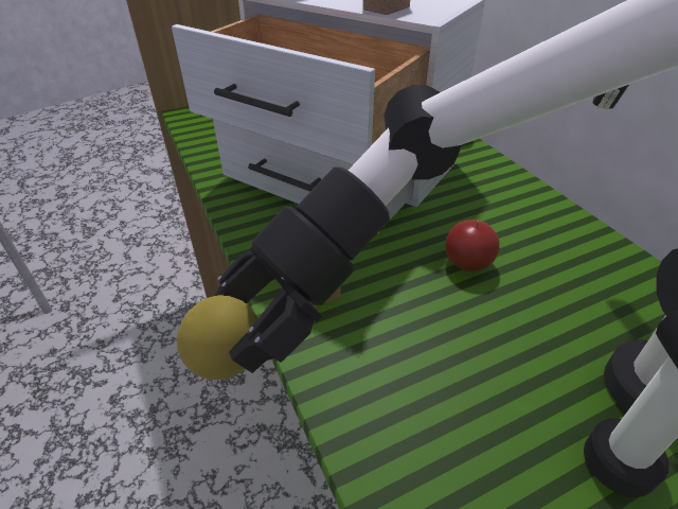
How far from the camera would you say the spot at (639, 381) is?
565 millimeters or so.
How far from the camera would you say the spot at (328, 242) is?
357 millimeters or so.
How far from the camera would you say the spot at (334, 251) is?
358 millimeters or so.
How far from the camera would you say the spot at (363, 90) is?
610 millimeters or so.
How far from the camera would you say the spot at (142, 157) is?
2417 millimeters or so.
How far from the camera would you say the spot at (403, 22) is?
709 millimeters or so.
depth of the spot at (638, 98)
It's about 986 millimeters away.
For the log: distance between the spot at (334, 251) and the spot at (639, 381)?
Around 443 millimeters, point to point.
